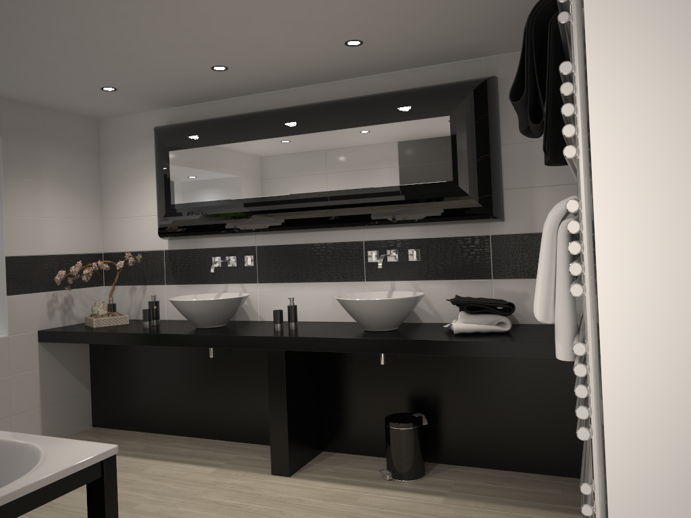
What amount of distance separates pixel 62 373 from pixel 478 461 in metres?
3.16

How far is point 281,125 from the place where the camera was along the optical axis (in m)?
4.06

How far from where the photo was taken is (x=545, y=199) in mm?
3631

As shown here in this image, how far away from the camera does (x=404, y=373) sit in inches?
149

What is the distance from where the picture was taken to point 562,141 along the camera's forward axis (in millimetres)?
1262

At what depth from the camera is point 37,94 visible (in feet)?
13.7

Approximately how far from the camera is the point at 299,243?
430 centimetres

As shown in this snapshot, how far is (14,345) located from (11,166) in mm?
1274

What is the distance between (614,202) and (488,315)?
274 centimetres

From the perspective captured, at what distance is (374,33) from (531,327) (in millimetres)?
1916

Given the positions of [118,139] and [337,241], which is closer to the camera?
[337,241]

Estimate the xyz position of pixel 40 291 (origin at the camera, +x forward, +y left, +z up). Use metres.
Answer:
(4.46, 2.27, -0.39)

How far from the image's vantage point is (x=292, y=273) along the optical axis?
4320mm

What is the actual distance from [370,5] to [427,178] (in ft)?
3.76

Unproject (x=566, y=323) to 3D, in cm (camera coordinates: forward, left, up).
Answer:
(107, -40, -15)

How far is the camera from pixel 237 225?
168 inches

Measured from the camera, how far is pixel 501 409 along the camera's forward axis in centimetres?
356

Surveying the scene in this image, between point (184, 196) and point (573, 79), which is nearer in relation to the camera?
point (573, 79)

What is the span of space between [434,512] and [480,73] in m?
2.58

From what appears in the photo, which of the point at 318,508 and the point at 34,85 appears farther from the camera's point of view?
the point at 34,85

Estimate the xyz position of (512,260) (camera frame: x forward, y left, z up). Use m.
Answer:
(3.71, -1.04, -0.13)

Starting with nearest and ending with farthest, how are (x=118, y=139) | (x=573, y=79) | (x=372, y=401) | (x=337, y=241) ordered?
(x=573, y=79)
(x=372, y=401)
(x=337, y=241)
(x=118, y=139)

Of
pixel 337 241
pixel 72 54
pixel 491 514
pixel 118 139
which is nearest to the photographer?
pixel 491 514
